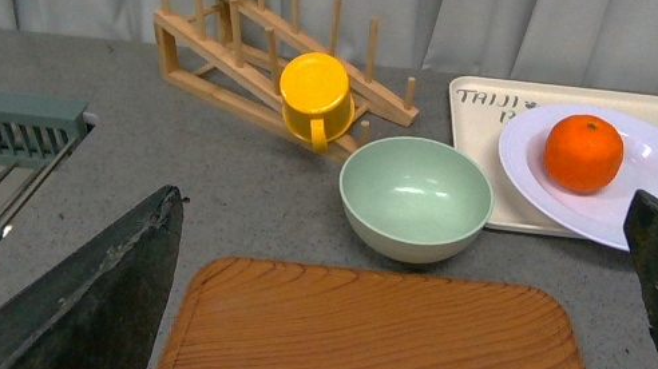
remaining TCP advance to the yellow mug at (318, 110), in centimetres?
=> 36 centimetres
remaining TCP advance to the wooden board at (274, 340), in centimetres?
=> 17 centimetres
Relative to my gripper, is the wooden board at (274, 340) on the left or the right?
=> left
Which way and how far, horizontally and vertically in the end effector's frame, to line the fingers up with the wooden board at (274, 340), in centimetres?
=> left 6 centimetres / down 28 centimetres
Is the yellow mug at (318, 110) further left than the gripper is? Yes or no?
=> yes
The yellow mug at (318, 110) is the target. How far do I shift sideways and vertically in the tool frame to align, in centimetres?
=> left 4 centimetres / down 19 centimetres
